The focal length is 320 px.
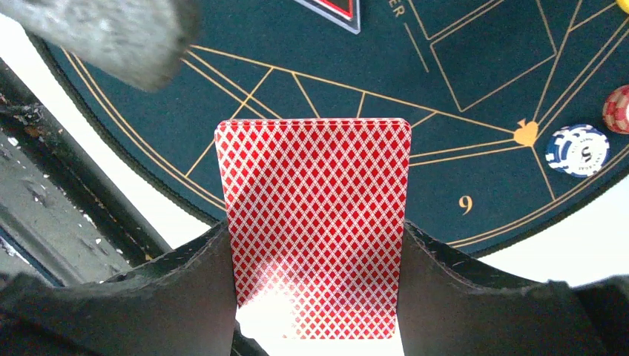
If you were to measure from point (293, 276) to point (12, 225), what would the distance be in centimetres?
29.7

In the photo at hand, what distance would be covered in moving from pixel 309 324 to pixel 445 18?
23.5 cm

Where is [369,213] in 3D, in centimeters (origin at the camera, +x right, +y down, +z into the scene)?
(1.8, 1.2, 11.2)

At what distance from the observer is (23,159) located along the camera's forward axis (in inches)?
9.52

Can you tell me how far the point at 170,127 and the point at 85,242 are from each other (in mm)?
123

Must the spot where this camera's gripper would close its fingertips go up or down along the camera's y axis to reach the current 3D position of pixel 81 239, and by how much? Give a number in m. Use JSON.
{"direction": "down", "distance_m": 0.033}

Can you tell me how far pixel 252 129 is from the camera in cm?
10.3

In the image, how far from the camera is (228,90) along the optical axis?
240 mm

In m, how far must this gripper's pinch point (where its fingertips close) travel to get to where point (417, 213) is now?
0.155

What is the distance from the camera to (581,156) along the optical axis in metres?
0.263

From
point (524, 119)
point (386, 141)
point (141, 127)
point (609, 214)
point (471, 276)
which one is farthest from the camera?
point (609, 214)

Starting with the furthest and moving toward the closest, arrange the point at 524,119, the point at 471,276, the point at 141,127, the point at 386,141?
the point at 524,119 > the point at 141,127 > the point at 386,141 > the point at 471,276

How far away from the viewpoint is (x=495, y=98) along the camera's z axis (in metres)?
0.259

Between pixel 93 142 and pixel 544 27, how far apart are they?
0.365 metres

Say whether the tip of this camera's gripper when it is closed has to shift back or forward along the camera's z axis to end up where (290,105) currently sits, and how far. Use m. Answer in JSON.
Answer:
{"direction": "forward", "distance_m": 0.097}

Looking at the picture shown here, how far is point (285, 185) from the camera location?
4.29 inches

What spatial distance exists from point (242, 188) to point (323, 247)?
0.117ft

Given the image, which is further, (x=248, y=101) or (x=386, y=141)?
(x=248, y=101)

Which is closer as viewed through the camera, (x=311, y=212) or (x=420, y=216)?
(x=311, y=212)

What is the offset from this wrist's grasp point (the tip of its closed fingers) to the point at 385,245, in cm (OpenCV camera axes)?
(2.5, 0.6, -3.4)

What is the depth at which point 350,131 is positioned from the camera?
10.3 cm

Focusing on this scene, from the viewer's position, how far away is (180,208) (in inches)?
10.23

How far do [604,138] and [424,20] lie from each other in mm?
180

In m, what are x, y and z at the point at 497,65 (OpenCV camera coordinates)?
(0.144, -0.090, 0.252)

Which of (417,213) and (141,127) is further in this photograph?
(417,213)

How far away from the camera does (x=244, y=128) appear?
4.06 inches

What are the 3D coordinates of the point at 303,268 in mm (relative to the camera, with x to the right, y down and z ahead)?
(-5, 33, 118)
